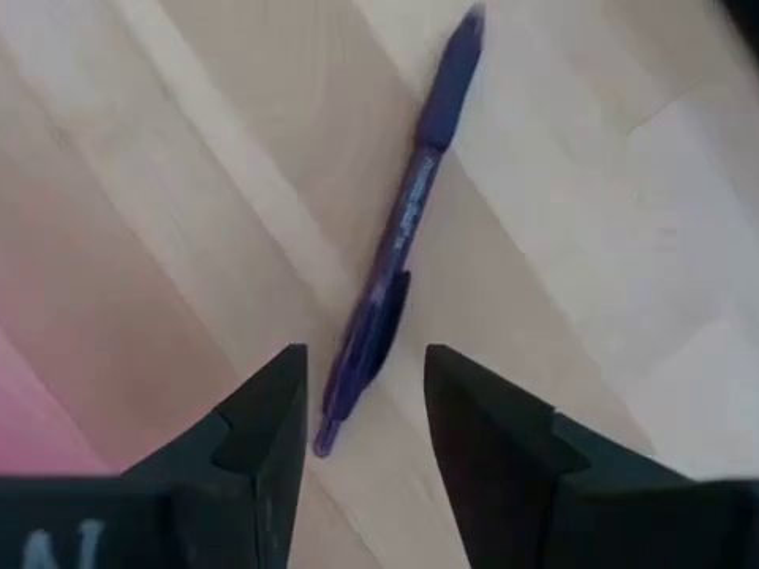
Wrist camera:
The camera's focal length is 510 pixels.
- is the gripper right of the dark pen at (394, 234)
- no
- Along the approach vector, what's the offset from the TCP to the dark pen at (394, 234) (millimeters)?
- ~54 millimeters
